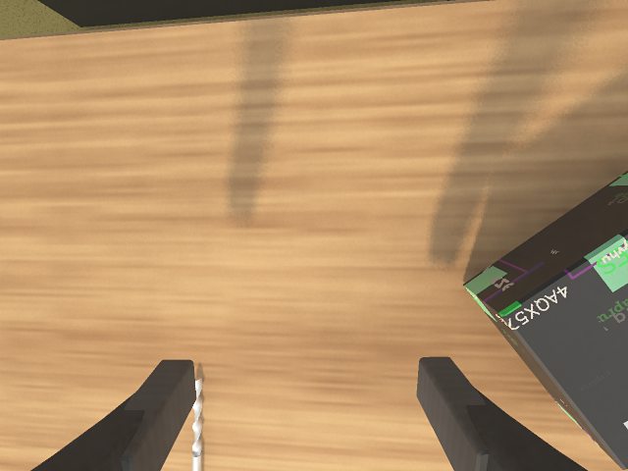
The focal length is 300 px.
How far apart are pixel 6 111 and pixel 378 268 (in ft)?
0.48

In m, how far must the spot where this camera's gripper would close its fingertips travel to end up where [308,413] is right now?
0.04

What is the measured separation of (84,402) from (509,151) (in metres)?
0.19

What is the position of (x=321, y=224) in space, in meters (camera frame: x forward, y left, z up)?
(0.102, -0.003, 0.004)

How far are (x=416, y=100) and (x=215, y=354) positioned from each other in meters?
0.12

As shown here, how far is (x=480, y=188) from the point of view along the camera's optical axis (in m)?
0.10

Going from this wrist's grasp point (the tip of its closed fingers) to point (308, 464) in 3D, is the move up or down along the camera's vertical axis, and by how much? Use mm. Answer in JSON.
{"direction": "down", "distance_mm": 50}

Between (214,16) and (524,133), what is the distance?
0.82 meters

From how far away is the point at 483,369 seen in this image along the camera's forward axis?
10.4 centimetres

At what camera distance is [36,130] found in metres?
0.11

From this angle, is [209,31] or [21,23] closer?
[209,31]

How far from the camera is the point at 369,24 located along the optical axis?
92 millimetres

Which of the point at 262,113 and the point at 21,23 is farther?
the point at 21,23

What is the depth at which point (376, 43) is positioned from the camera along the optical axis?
9.2 centimetres

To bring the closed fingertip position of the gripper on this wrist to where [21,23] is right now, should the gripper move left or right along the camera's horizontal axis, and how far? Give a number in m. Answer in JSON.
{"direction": "left", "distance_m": 0.729}

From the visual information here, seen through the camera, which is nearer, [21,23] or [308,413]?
[308,413]

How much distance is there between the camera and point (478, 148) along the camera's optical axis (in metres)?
0.09

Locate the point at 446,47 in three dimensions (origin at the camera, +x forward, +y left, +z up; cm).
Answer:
(9.1, -4.1, 5.7)

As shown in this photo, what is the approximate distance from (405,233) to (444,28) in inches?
2.49

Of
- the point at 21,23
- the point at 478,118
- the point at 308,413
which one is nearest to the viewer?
the point at 478,118

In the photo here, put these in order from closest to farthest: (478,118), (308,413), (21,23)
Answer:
(478,118)
(308,413)
(21,23)

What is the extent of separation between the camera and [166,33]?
3.88 inches

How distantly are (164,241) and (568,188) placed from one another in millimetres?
137

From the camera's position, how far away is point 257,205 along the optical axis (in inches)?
4.09

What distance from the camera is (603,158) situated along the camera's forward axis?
9.0 centimetres

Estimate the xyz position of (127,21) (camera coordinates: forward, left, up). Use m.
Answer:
(0.704, 0.443, 0.509)

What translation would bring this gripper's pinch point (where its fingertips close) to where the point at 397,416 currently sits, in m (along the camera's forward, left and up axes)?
(0.027, -0.033, -0.027)
